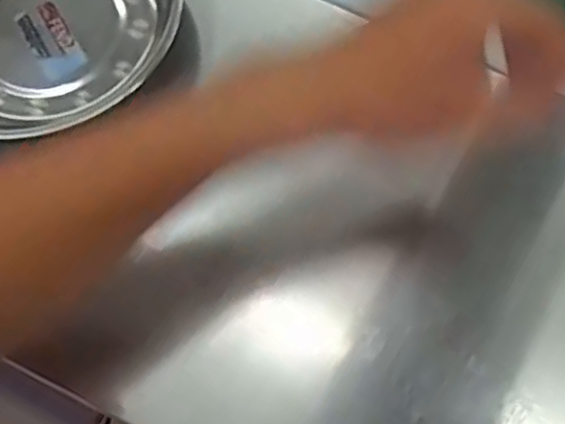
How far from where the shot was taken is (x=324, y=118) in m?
0.31

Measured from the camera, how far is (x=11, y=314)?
328 mm

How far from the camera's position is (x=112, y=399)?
494 mm

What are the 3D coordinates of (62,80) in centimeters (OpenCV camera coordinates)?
(-14.3, -8.7, 47.3)

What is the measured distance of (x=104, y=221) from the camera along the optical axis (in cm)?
32.5

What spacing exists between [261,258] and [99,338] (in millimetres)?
117

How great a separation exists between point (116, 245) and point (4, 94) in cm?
19.4

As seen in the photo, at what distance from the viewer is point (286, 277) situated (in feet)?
1.72

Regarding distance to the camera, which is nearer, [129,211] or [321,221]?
[129,211]

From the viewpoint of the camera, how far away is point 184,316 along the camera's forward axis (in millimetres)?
495

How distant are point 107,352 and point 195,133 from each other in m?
0.22

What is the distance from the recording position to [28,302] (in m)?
0.33

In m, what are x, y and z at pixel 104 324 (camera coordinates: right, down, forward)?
(-0.109, 0.070, 0.457)

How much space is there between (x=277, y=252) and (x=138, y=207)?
0.616ft

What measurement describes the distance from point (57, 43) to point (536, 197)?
0.40m

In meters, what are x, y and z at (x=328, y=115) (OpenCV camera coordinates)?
(0.021, -0.044, 0.311)

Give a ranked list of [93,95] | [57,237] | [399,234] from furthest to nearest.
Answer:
[399,234]
[93,95]
[57,237]

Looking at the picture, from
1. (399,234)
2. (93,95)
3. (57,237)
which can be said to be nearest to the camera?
(57,237)

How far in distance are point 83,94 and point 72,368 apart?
0.572ft

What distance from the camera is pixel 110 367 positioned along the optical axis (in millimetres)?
480

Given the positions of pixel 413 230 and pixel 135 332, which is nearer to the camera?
pixel 135 332

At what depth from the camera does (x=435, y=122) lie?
0.29 m
